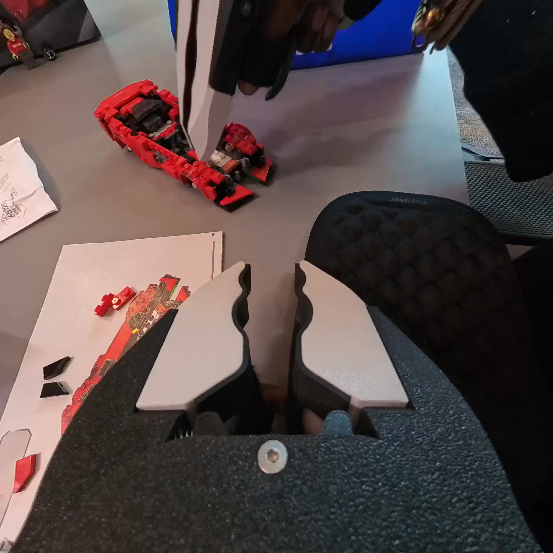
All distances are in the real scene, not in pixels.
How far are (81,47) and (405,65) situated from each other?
0.44m

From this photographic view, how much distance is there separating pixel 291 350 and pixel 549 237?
257 mm

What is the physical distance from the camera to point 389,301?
0.479 feet

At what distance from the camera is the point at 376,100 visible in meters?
0.27

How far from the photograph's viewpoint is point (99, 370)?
15.3 cm

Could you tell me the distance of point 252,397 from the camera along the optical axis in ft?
0.47

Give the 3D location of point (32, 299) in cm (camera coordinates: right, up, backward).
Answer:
(-17.6, -1.7, -17.9)

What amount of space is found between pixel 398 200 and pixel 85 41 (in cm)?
49.4

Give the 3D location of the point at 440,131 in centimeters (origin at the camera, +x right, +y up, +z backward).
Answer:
(15.3, 13.5, -24.1)

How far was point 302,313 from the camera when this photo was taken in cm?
10.6

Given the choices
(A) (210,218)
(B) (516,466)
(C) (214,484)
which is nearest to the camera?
(C) (214,484)

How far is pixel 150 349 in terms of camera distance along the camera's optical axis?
0.08 m

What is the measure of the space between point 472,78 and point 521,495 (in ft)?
0.72

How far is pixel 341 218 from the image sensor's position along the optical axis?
176 mm

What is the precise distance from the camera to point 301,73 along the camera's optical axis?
0.990 feet

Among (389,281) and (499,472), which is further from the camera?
(389,281)

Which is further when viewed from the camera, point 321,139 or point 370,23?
point 370,23

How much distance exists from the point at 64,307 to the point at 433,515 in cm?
22.1

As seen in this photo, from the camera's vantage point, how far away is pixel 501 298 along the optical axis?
143 mm

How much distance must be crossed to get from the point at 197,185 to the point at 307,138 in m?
0.12

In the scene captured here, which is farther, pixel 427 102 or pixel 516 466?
pixel 427 102

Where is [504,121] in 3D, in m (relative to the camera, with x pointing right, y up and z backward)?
(0.140, 0.095, -0.159)

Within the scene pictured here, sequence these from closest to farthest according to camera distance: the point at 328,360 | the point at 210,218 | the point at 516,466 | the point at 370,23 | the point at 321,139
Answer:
the point at 328,360 < the point at 516,466 < the point at 210,218 < the point at 321,139 < the point at 370,23
